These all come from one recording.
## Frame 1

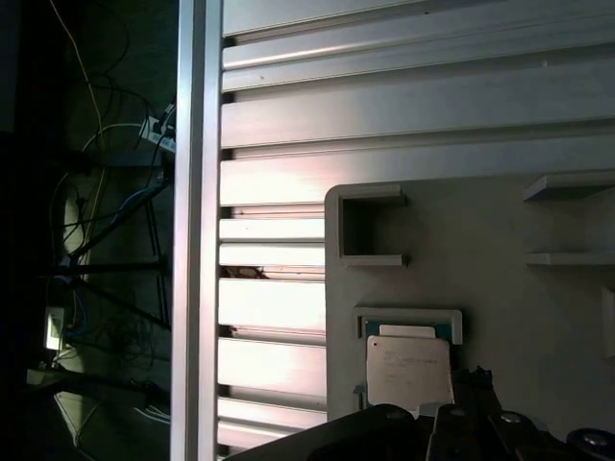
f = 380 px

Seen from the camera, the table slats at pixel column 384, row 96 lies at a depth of 241 mm.
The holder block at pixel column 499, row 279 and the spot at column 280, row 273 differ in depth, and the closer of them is the holder block at pixel column 499, row 279.
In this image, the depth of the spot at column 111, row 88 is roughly 1349 mm.
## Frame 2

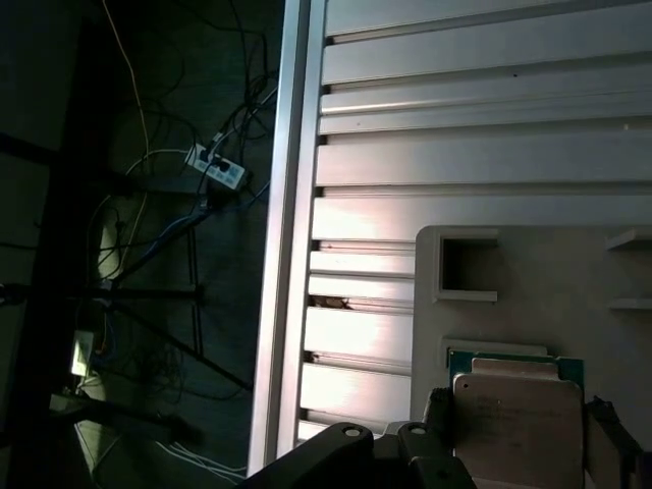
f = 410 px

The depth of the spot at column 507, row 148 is 265 mm.
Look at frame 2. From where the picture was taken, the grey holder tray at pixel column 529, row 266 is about 238 mm away.
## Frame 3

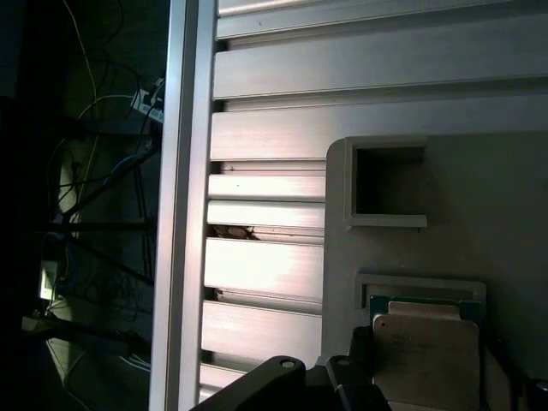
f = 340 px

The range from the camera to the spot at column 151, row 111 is 1172 mm.
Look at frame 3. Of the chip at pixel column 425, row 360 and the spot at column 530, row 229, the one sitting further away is the spot at column 530, row 229.
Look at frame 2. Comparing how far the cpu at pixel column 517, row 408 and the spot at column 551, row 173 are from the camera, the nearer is the cpu at pixel column 517, row 408.
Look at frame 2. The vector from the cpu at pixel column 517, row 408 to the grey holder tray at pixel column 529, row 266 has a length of 120 mm.
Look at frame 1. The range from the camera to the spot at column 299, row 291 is 268 mm.
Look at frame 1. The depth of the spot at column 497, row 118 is 224 mm.
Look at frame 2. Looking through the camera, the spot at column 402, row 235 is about 276 mm away.
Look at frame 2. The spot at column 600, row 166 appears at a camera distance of 249 mm.
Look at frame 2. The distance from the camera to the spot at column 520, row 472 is 138 mm.
